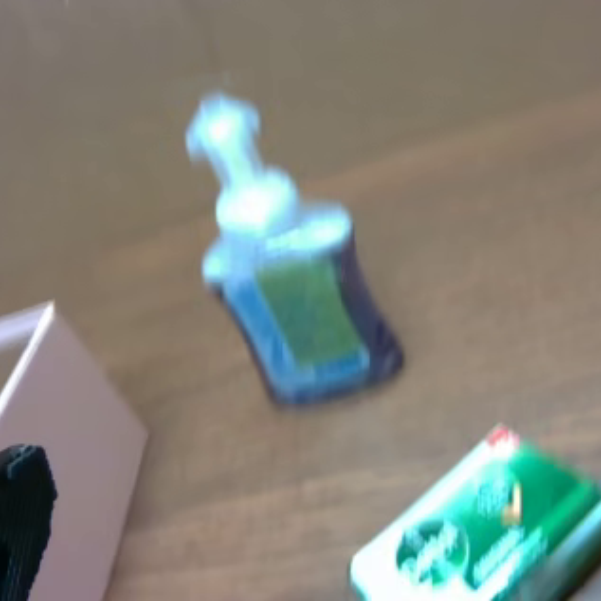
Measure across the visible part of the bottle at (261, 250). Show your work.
Physical span ≈ 7.9 cm
Opposite edges: (204, 273), (349, 217)
Span in pixels = √((349 - 204)² + (273 - 217)²) = 155 px
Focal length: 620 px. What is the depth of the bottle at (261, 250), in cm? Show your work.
Depth = focal length × physical span / span in pixels = 620 × 7.9 / 155 = 31.6 cm
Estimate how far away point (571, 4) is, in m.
0.534
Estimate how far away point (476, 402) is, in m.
0.311
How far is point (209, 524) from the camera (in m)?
0.305
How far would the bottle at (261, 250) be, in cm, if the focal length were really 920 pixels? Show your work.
Depth = focal length × physical span / span in pixels = 920 × 7.9 / 155 = 46.9 cm
